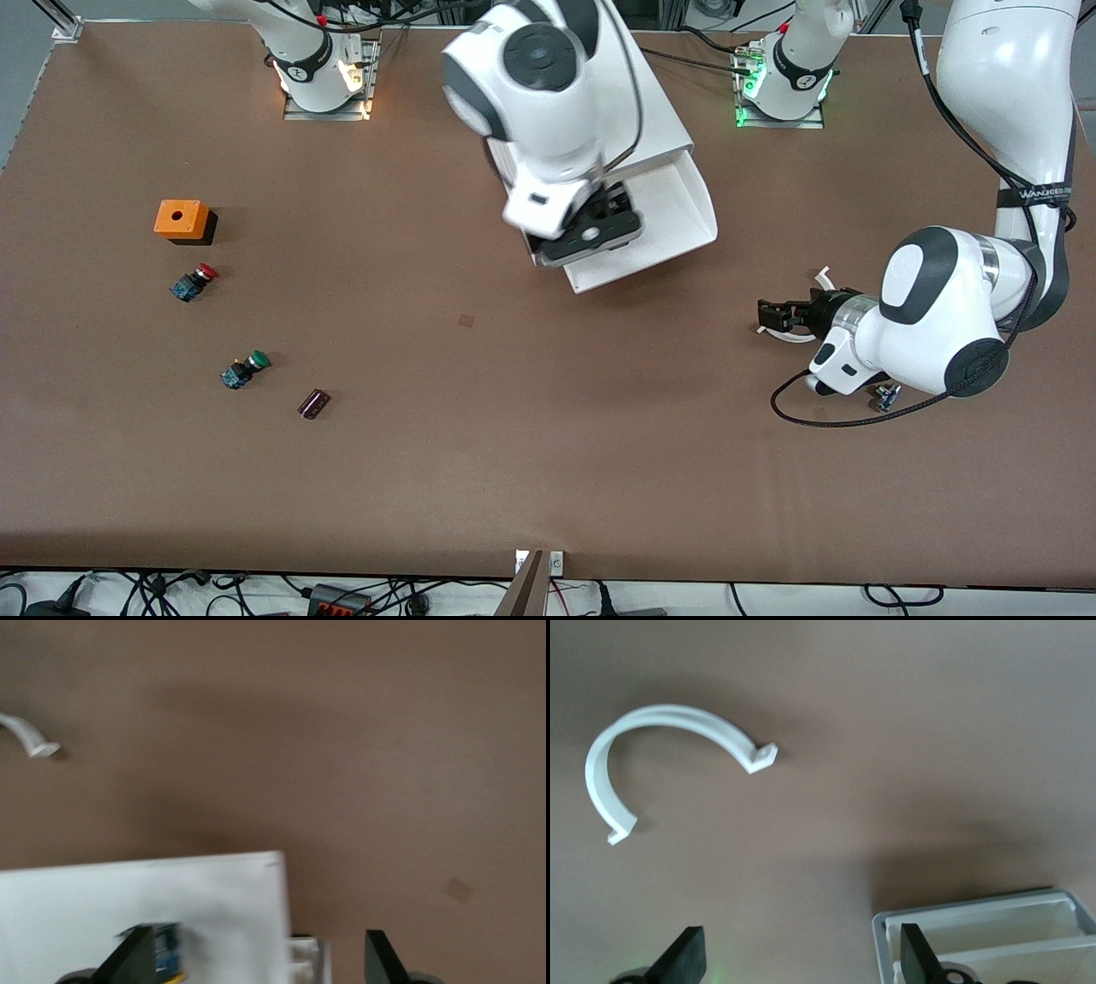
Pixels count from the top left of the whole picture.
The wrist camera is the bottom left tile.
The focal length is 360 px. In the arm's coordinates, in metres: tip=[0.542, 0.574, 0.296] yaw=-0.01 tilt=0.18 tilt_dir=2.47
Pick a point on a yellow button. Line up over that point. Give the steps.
Yellow button: pixel (172, 981)
Where the gripper would land: (309, 850)
Offset right in the picture ≈ -0.071 m
Offset up in the picture ≈ -0.053 m
Picture right, in the arm's axes = (cos(yaw), sin(yaw)) = (cos(-0.01), sin(-0.01)) = (1.000, -0.010)
Picture up, in the arm's axes = (-sin(yaw), cos(yaw)) = (0.010, 1.000)
Move = offset right × picture right + offset up × picture up = -0.071 × (1.000, -0.010) + (-0.053) × (0.010, 1.000) = (-0.072, -0.052) m
Goal = tip + move = (0.542, 0.574) + (-0.072, -0.052) = (0.470, 0.522) m
Length of the move = √((-0.072)² + (-0.052)²) = 0.089 m
Lined up before the move (within 0.02 m)? 0.089 ≥ 0.02, so no
